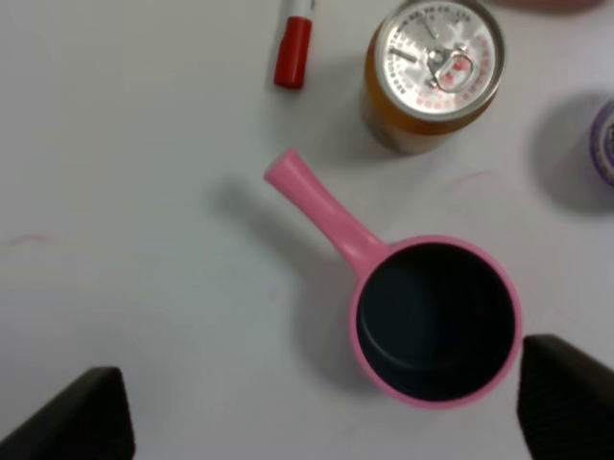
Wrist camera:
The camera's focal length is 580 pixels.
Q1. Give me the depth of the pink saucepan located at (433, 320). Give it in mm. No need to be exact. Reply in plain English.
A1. It's 352 mm away.

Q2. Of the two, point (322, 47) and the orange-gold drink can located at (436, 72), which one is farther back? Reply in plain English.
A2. That would be point (322, 47).

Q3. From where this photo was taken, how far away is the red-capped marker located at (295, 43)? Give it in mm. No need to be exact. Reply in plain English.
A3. Somewhere near 361 mm.

